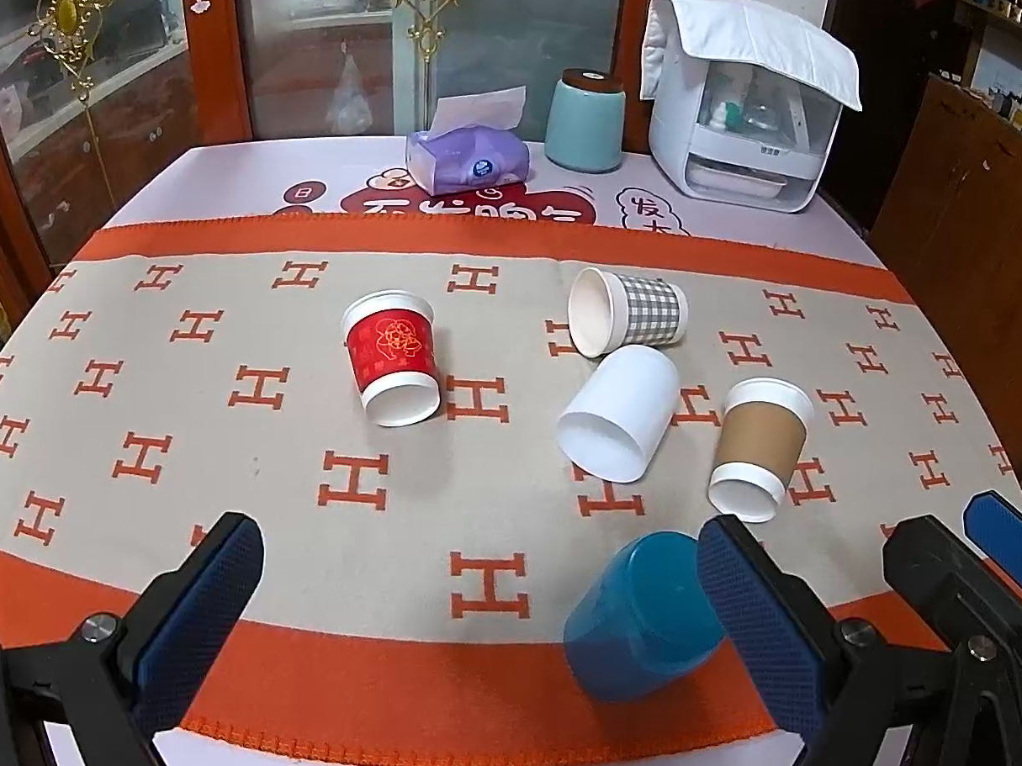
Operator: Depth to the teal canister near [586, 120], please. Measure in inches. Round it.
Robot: About 25 in.
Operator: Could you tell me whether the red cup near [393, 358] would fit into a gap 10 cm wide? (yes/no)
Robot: Yes.
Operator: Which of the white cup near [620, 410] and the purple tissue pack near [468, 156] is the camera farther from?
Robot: The purple tissue pack.
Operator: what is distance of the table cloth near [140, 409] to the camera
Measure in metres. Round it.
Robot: About 0.37 m.
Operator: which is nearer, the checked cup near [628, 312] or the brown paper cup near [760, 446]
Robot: The brown paper cup.
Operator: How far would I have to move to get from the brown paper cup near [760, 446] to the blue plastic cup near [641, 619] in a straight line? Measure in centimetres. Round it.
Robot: About 18 cm.
